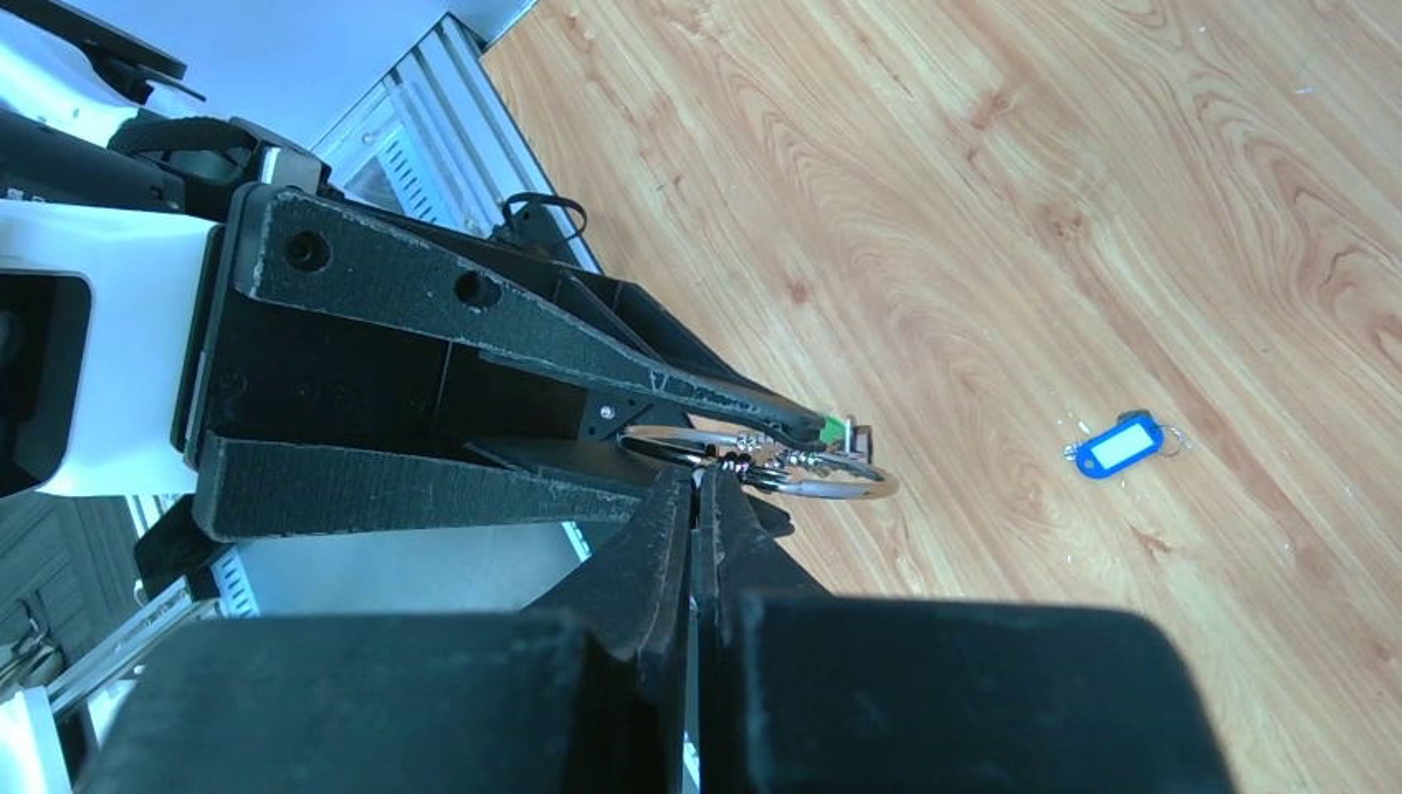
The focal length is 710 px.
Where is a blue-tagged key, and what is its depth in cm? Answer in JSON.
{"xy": [1131, 439], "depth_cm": 40.8}
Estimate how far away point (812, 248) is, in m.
0.493
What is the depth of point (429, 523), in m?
0.153
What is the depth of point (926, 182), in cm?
46.6
